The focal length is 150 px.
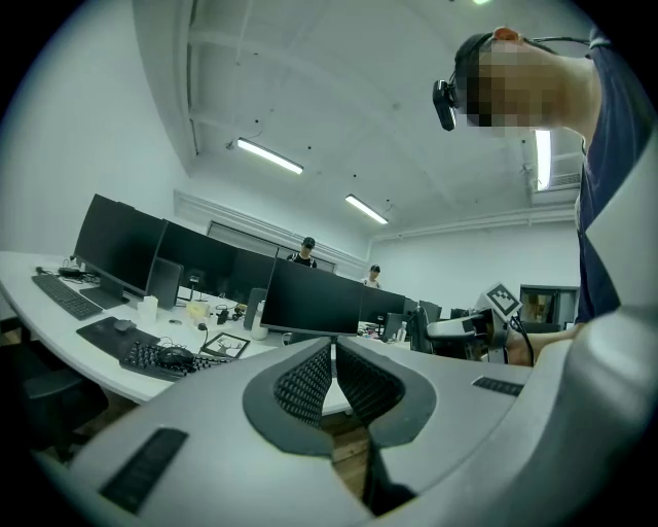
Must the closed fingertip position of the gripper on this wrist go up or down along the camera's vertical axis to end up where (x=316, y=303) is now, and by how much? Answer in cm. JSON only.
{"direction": "down", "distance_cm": 15.1}

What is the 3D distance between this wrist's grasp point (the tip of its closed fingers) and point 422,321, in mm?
198

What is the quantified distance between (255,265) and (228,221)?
292.2cm

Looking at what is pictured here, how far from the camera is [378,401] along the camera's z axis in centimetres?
6.2

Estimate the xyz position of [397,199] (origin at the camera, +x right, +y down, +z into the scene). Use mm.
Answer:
(1607, -1499, 3360)

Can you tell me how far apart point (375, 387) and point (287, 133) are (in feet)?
11.00

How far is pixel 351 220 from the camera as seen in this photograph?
4579mm

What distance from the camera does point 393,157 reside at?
233.9 centimetres

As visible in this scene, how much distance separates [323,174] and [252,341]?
342.9 cm

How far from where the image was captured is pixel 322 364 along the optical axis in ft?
0.29

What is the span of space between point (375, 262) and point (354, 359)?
467.9cm

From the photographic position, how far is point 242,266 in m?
1.00

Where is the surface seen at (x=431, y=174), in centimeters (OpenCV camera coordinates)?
(189.3, -163.8, 235.9)

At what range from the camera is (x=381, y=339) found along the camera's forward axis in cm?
128.9

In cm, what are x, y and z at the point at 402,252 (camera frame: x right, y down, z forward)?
(194.6, -25.8, 390.9)

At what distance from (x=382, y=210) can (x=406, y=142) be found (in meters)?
2.04

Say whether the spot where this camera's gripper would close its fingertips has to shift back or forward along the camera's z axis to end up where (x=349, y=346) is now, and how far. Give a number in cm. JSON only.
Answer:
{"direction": "back", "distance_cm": 1.9}

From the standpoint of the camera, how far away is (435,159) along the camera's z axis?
2.03 metres

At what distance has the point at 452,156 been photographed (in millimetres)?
1844

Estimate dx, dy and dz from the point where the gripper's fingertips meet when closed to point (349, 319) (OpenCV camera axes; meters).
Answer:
(0.102, 0.270, 0.731)

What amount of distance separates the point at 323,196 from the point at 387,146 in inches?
80.11

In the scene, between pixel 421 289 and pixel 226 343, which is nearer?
pixel 226 343

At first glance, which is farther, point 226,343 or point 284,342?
point 284,342

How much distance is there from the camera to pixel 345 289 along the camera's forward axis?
866 millimetres

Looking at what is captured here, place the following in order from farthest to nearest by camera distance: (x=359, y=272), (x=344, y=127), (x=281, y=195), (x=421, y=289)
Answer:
(x=359, y=272), (x=281, y=195), (x=421, y=289), (x=344, y=127)

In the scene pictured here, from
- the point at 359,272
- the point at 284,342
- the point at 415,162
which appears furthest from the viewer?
the point at 359,272

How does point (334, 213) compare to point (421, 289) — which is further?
point (334, 213)
